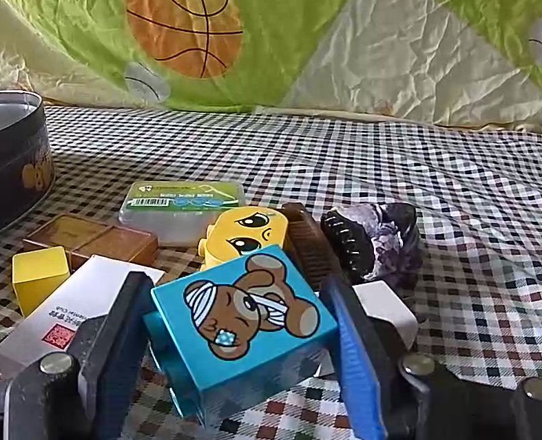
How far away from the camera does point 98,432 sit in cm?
6.6

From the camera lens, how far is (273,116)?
1.778 feet

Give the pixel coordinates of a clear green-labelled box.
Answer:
(184, 207)

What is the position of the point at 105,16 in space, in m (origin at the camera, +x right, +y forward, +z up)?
(-0.217, 0.483, 0.267)

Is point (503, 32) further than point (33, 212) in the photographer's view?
Yes

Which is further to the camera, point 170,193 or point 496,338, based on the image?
point 170,193

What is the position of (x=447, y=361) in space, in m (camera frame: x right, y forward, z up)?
(0.082, 0.177, -0.067)

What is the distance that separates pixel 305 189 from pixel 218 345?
0.255m

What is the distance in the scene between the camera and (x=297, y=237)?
0.249 m

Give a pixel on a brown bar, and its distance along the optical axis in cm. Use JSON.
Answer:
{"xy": [92, 239], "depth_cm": 22.5}

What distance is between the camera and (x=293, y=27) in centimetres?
47.7

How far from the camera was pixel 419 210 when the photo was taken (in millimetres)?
305

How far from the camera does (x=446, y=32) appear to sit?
0.457 metres

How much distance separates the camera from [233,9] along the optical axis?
0.470 m

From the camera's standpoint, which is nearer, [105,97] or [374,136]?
[374,136]

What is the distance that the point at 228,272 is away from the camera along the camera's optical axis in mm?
111

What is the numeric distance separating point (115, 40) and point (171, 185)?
0.344 meters

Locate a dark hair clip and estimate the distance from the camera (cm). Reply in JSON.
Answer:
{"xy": [374, 239], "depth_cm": 21.6}

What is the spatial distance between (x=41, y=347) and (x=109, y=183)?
0.728ft

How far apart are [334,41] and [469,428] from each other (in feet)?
1.616

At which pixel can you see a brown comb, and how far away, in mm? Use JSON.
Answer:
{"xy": [306, 231], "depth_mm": 254}
